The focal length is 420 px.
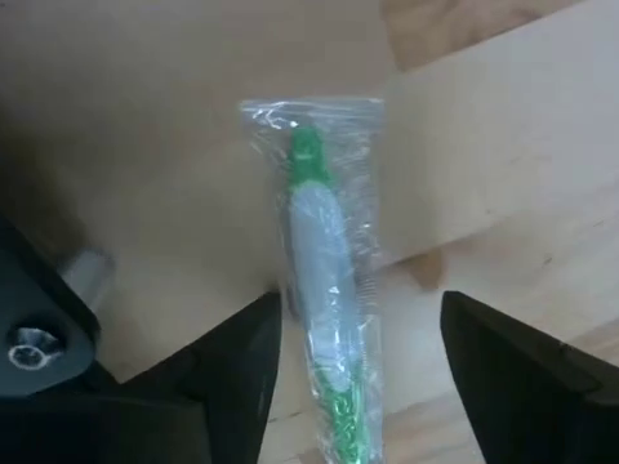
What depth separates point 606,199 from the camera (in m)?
0.10

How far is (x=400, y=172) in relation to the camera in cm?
9.2

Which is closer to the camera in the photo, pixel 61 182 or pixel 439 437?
pixel 61 182

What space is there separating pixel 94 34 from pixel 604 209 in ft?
0.39

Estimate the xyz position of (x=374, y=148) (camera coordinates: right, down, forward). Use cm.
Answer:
(1.4, -1.7, 8.7)

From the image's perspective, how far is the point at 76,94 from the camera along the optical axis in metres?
0.08

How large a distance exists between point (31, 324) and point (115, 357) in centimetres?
4.4

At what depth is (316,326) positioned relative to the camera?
10.3 centimetres

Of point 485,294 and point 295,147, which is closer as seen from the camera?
point 295,147

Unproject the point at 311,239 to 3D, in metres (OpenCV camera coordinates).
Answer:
(0.001, 0.002, 0.092)

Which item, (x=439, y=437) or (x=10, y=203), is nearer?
(x=10, y=203)

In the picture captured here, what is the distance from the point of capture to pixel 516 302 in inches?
4.50

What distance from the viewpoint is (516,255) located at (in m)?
0.11

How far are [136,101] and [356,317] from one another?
7.0 centimetres

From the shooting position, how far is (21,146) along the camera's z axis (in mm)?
84

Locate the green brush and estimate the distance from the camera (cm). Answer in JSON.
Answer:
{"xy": [325, 277], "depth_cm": 9.6}

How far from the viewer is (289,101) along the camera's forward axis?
0.264 feet

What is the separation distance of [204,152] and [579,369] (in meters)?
0.08
